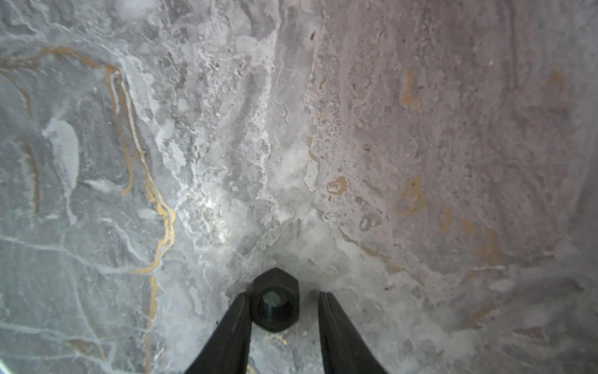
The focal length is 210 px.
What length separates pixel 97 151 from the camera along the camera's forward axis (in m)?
0.088

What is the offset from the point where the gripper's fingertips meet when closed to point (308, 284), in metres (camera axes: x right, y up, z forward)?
(0.009, 0.008, 0.001)

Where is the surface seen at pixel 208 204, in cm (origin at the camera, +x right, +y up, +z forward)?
(-3.4, -0.8, 9.1)

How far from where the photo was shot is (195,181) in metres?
0.090

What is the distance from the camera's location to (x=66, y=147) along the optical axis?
0.088m

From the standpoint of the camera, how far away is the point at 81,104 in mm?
86

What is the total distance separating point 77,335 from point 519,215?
209 millimetres

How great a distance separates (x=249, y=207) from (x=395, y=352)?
9.6 cm

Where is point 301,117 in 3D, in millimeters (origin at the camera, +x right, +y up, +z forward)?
(6, 26, 87)

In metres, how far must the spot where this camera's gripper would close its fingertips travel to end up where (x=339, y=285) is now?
0.024

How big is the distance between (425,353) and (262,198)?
0.106 metres

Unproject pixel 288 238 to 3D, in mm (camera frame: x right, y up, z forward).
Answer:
(0, -22, 93)

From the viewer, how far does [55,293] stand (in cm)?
9.6

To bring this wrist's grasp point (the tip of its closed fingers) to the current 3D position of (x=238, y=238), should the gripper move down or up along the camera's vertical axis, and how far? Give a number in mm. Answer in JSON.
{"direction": "up", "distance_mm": 28}

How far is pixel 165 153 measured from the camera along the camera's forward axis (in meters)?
0.089

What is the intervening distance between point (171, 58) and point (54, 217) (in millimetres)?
82

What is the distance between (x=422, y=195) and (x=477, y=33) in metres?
0.064

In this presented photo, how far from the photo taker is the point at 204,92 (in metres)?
0.086

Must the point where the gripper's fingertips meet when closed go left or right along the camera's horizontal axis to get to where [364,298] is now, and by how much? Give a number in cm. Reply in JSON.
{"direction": "right", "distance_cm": 3.5}

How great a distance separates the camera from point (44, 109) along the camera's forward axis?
8.6cm

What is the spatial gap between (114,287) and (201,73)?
97mm

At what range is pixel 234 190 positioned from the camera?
3.57 inches
